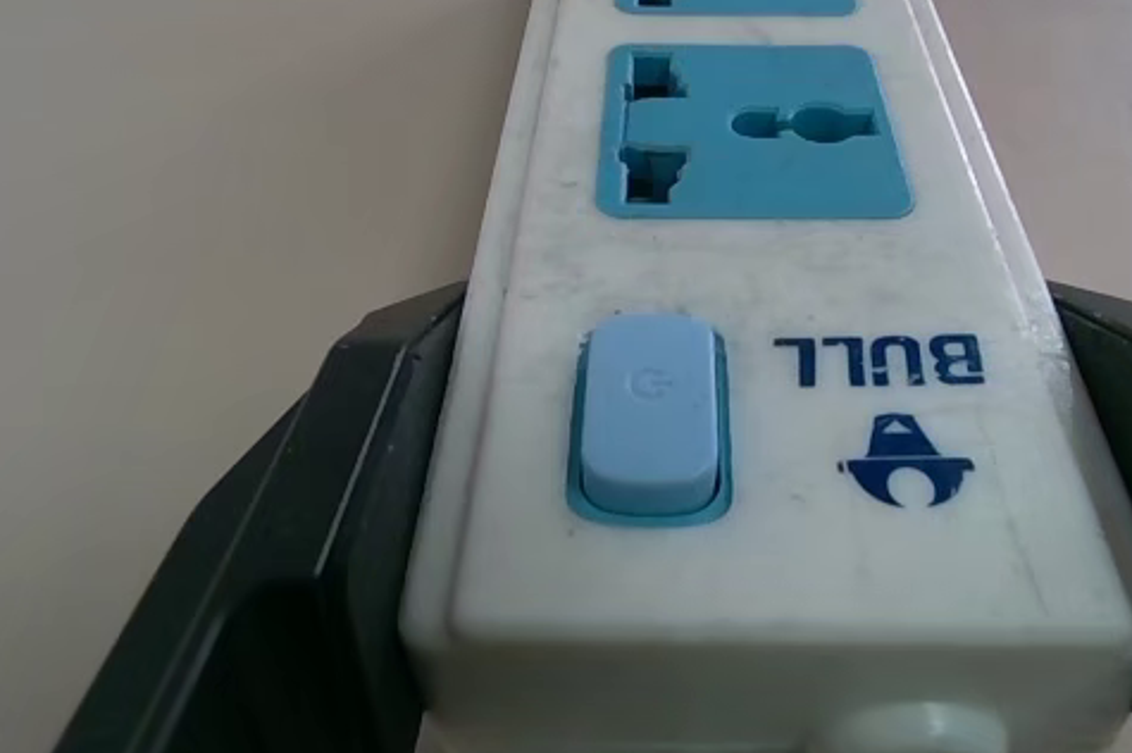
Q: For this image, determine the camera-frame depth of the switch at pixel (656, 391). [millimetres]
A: 74mm
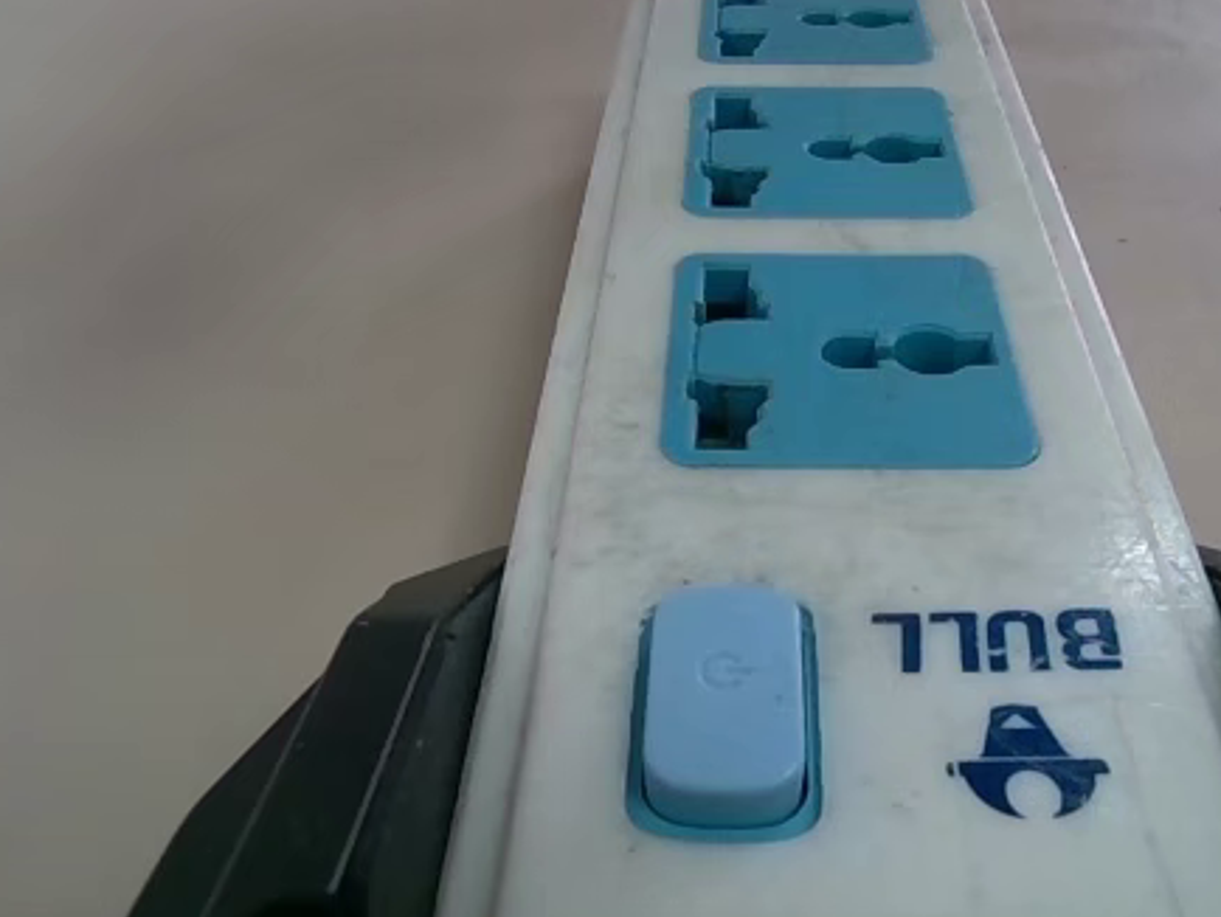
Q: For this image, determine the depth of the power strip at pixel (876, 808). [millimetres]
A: 71mm
